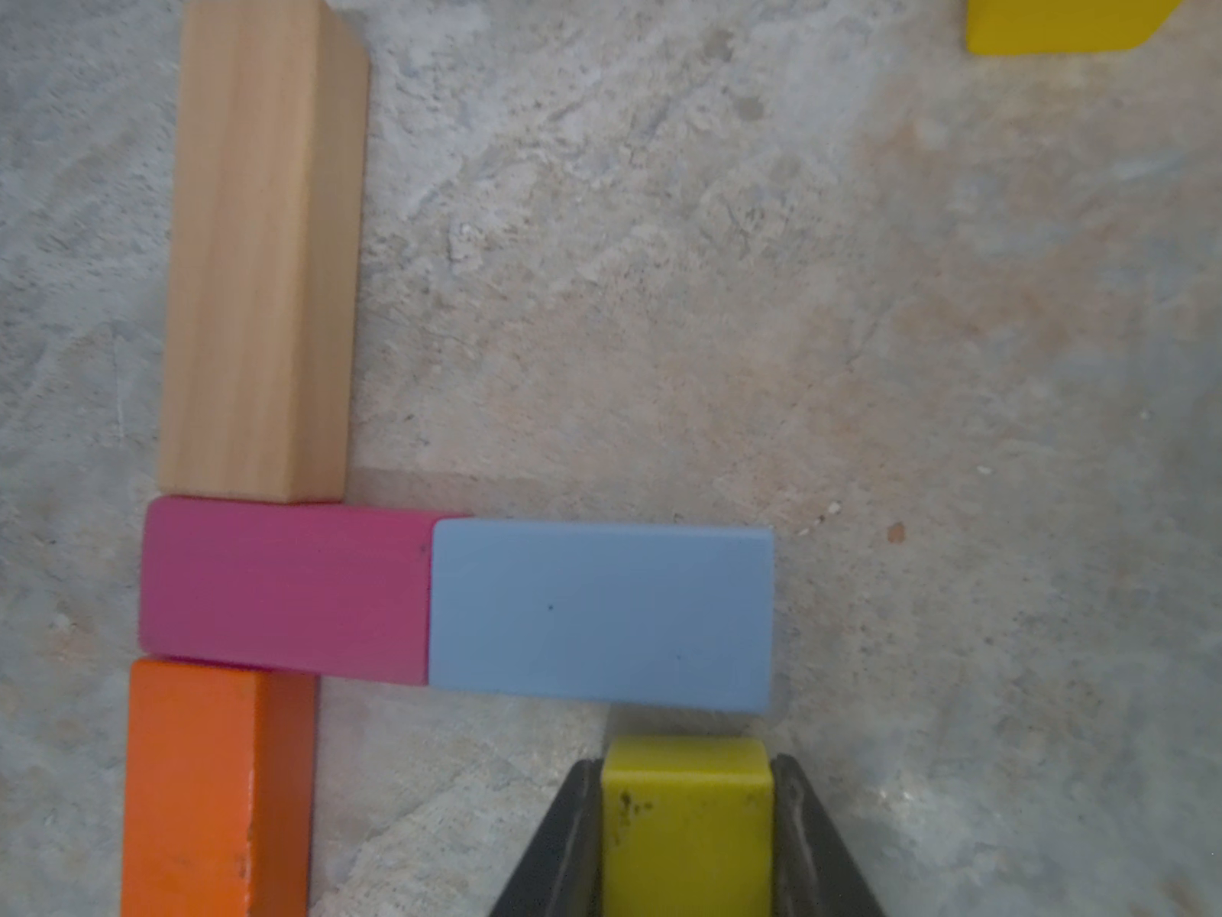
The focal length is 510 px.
Tell me how far into the scene the long orange block near x=222, y=727 sits, measured from the camera.
A: 204 millimetres
B: 48 millimetres
C: 98 millimetres

C: 98 millimetres

Next: overall length of the blue block near x=599, y=613.
A: 516 millimetres
B: 60 millimetres
C: 252 millimetres
D: 123 millimetres

B: 60 millimetres

The magenta block near x=273, y=587 is how far from the camera?
A: 257 millimetres
B: 97 millimetres
C: 158 millimetres
D: 60 millimetres

B: 97 millimetres

distance from the magenta block near x=273, y=587 to the long orange block near x=222, y=727?

28 millimetres

